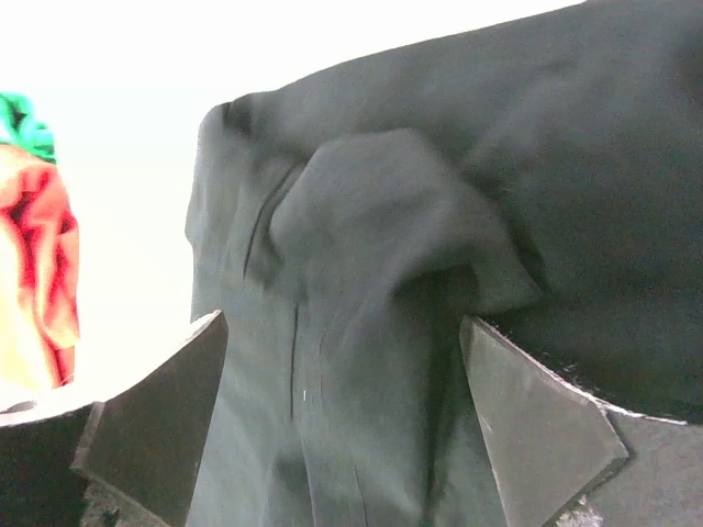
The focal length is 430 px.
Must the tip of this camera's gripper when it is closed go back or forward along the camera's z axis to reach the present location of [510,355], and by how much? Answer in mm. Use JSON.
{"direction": "back", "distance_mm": 42}

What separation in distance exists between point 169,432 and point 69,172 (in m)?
0.336

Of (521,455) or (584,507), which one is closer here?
(584,507)

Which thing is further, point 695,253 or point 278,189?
point 278,189

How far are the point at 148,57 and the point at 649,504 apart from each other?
0.308 metres

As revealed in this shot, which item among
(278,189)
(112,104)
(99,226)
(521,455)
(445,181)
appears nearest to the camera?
(521,455)

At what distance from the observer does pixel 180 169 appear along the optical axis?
0.252 m

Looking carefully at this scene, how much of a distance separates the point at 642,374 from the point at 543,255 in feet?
0.129

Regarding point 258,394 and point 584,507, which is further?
point 258,394

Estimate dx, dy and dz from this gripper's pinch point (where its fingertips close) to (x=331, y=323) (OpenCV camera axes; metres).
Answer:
(-0.005, 0.001, 0.008)

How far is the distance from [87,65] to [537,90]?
33.0cm

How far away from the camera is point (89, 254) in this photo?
0.344 metres

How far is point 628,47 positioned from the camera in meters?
0.113

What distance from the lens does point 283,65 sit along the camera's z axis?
19.3 centimetres

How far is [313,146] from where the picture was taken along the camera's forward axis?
168 mm

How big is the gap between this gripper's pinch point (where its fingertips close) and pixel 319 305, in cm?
1.7

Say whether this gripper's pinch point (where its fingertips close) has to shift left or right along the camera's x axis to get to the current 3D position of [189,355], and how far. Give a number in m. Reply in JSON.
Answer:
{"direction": "left", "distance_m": 0.041}

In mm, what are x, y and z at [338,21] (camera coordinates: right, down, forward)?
(-4, -98, 173)

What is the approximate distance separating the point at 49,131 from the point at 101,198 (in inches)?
4.21

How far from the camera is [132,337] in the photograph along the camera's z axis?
311 millimetres

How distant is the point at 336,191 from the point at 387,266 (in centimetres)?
3.3

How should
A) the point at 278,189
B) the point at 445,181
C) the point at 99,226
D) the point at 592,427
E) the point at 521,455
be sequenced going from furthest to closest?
the point at 99,226, the point at 278,189, the point at 445,181, the point at 521,455, the point at 592,427

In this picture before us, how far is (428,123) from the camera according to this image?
0.142 meters

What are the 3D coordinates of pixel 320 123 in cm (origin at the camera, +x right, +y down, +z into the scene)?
(-1.1, -5.5, 16.6)

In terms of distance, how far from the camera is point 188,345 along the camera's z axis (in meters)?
0.115

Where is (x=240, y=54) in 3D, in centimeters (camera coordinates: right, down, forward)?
(-5.4, -10.4, 21.1)

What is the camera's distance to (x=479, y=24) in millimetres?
138
